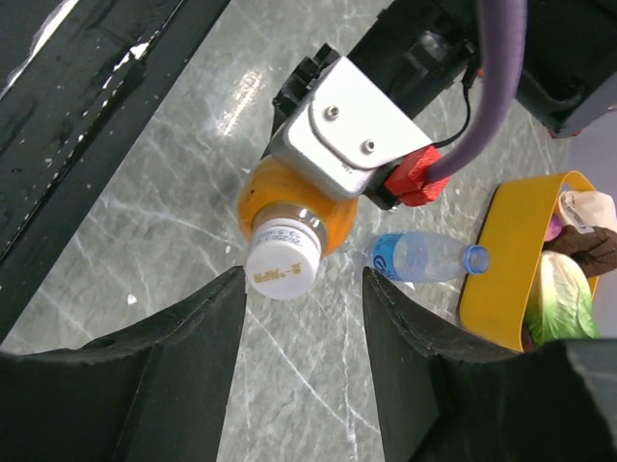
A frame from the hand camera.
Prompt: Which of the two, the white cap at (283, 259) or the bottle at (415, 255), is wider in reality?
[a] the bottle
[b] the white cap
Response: [a] the bottle

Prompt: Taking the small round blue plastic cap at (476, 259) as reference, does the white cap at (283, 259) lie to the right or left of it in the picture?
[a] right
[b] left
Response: [b] left

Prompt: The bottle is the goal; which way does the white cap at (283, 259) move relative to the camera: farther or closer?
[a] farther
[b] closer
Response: [a] farther

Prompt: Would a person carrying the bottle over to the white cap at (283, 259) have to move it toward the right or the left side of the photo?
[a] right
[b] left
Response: [b] left

